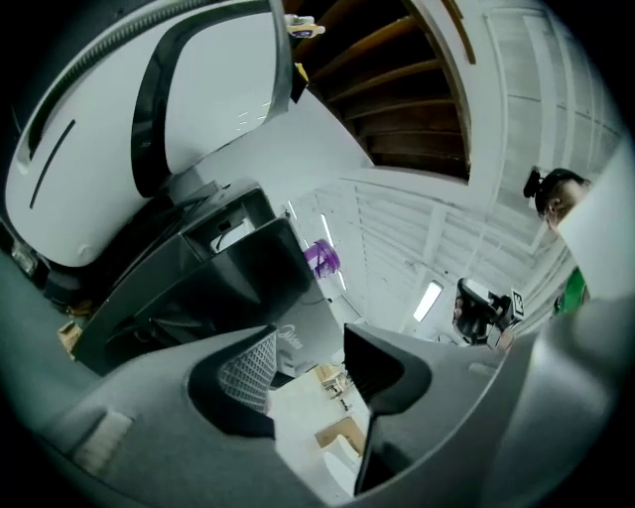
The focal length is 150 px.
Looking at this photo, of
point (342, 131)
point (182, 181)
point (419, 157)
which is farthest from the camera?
point (342, 131)

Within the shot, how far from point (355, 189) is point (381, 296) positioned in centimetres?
308.8

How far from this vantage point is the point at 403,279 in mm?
2858

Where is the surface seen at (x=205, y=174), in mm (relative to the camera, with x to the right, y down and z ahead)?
(-1064, -761, 1172)

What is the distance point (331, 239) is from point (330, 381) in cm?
452.3

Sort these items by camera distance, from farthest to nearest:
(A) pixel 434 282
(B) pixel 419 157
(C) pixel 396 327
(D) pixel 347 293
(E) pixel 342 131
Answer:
(D) pixel 347 293 → (C) pixel 396 327 → (A) pixel 434 282 → (E) pixel 342 131 → (B) pixel 419 157

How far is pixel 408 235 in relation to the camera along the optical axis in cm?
221.5

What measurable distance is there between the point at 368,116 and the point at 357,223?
2.317m

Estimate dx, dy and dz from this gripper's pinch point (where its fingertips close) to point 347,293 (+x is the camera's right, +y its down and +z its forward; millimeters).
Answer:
(1520, 1889, 6723)

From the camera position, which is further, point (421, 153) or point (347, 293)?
point (347, 293)

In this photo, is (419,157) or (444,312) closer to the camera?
(419,157)

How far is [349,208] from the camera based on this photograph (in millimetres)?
3135

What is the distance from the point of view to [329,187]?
3568 millimetres

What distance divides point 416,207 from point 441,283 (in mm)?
1107

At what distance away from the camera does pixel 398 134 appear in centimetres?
121.9

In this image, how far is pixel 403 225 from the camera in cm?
221.1

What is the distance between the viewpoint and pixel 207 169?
1154mm

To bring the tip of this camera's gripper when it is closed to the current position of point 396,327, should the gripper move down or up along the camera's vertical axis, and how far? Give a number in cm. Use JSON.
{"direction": "down", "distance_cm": 239.4}

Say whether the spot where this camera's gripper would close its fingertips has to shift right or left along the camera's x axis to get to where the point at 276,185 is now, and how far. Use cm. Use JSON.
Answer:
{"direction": "left", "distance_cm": 44.1}

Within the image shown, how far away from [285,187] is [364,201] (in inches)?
69.53

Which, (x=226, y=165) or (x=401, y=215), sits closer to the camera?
(x=226, y=165)

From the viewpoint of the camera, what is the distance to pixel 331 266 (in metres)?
0.620

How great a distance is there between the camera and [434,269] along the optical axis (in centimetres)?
202.0

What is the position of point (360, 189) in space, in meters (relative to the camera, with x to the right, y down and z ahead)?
(0.861, -1.200, 2.659)

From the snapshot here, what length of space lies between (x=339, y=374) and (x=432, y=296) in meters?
3.635

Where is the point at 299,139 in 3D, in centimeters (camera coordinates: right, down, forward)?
(-17.1, -119.8, 136.8)

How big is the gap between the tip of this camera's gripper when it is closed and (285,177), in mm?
1728
